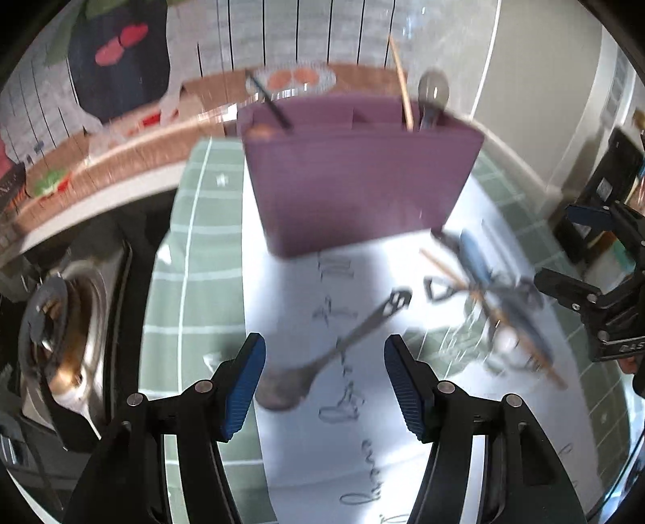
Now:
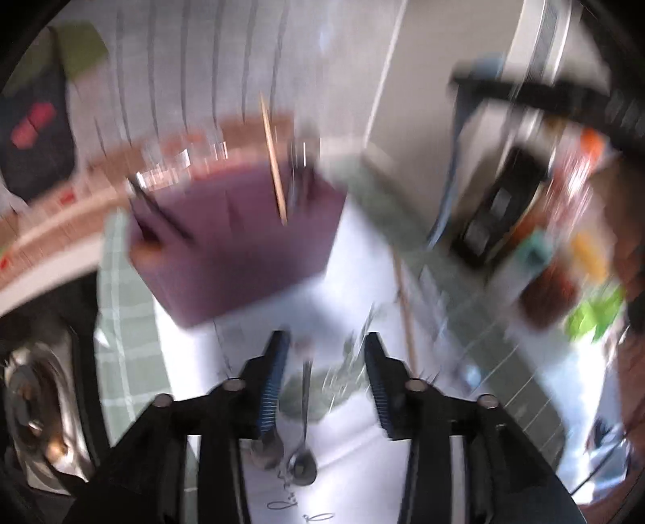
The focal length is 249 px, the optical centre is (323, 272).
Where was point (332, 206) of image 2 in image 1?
[474, 141]
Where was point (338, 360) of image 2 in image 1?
[459, 319]
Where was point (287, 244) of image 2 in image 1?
[427, 168]
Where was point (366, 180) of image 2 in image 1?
hidden
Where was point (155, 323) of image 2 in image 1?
[238, 247]
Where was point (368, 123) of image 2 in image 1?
[474, 99]
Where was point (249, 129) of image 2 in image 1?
[363, 79]
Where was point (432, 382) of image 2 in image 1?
[541, 365]
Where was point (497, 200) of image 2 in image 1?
[599, 189]
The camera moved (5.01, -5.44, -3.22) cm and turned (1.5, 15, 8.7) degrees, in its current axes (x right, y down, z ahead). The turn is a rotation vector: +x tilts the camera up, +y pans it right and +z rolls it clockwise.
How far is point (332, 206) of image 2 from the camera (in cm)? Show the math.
Same point in image 1: (474, 141)
Lens distortion: too large to triangulate
Depth by eye ~ 20.3 cm
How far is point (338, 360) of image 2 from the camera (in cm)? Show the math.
Same point in image 1: (459, 319)
Lens distortion: too large to triangulate
Depth by eye ~ 23.1 cm
